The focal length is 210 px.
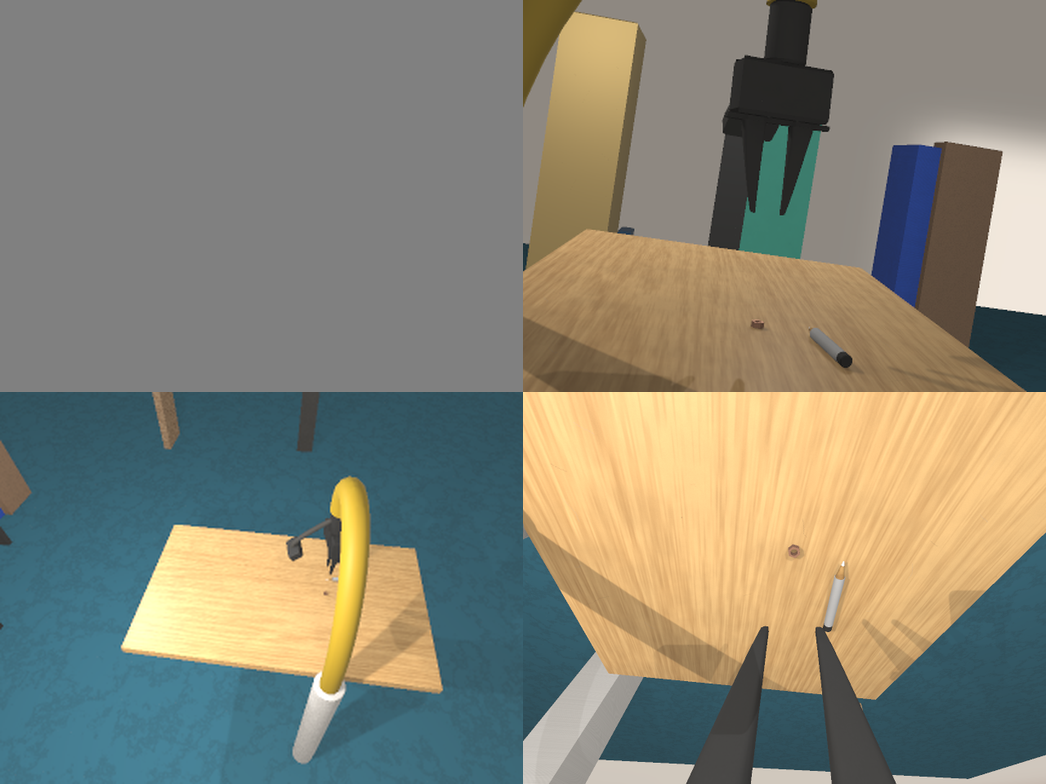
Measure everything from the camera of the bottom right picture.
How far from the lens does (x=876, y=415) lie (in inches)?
6.86

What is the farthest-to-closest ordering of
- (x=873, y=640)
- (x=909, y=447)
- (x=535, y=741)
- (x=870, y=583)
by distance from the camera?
(x=535, y=741) → (x=873, y=640) → (x=870, y=583) → (x=909, y=447)

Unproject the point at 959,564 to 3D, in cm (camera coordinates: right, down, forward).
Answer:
(21.6, -2.9, 26.3)

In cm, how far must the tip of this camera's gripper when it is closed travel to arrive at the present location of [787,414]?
17.2

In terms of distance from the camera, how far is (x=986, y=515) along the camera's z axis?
8.84 inches

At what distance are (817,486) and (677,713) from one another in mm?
2725

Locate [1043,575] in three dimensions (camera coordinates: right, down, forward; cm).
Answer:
(138.9, -6.3, 114.4)

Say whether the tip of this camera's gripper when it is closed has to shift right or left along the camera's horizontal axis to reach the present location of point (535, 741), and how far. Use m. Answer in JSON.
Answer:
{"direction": "left", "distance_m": 1.230}

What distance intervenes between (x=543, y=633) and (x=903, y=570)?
7.052ft

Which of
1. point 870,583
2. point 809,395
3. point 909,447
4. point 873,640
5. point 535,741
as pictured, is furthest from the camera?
point 535,741

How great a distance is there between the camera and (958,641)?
149.0 centimetres

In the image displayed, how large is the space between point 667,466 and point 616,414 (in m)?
0.047

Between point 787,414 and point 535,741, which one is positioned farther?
point 535,741

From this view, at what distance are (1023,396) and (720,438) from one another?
24.3 centimetres

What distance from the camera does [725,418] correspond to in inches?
6.90

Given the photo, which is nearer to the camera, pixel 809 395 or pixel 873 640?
pixel 809 395

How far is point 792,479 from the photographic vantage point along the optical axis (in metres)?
0.203

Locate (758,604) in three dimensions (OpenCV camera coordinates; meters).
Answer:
(-0.038, 0.024, 0.305)

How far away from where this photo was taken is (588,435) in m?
0.182

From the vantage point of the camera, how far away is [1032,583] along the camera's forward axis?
1.174 metres

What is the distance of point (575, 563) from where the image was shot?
10.30 inches

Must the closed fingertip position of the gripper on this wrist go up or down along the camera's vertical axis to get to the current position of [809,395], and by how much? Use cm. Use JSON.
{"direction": "up", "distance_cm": 17.8}

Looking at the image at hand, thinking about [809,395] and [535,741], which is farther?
[535,741]

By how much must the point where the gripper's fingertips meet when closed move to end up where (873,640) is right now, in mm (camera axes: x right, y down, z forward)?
(144, 60, 213)

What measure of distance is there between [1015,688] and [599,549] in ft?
9.771

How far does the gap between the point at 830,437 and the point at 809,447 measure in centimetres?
1.8

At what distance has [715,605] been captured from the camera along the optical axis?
0.306 meters
